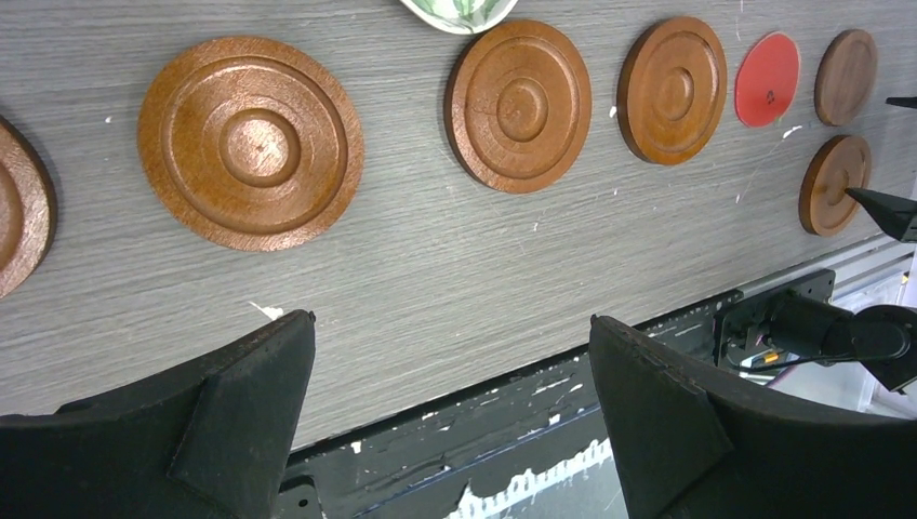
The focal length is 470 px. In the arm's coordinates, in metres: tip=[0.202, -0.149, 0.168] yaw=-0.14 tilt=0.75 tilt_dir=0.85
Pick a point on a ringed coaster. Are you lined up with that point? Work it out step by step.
Ringed coaster: pixel (250, 134)
Where the gripper would land, going straight down: (337, 232)
Error right in the image ≈ -0.043 m
Error up in the image ≈ 0.057 m
Image right, in the arm's axes = (cos(yaw), sin(yaw)) = (cos(-0.14), sin(-0.14)) = (0.990, -0.140)
Image up, in the arm's axes = (-sin(yaw), cos(yaw)) = (0.140, 0.990)
Move = error right × image right + error up × image up = -0.043 × (0.990, -0.140) + 0.057 × (0.140, 0.990) = (-0.035, 0.062) m
Goal = tip + move = (0.202, -0.149) + (-0.035, 0.062) = (0.167, -0.087) m
Distance to move = √((-0.035)² + 0.062²) = 0.071 m
Lined up (within 0.02 m)? 0.071 ≥ 0.02, so no
